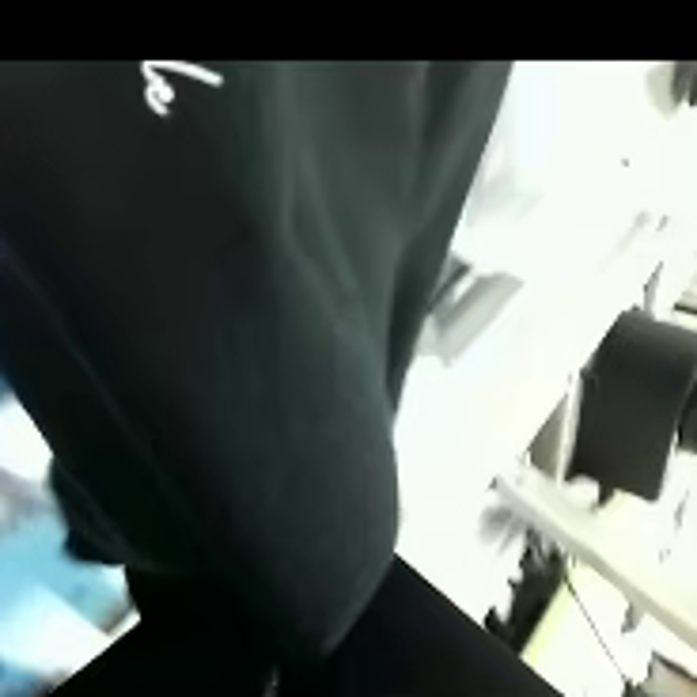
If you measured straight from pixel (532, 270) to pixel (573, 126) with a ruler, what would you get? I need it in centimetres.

8.7 cm

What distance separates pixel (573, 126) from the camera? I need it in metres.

0.554 m

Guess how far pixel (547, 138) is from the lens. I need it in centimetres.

52.4 cm

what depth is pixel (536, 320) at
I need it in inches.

23.3 in

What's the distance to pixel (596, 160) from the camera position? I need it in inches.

23.9 in

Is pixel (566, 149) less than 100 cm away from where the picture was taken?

Yep

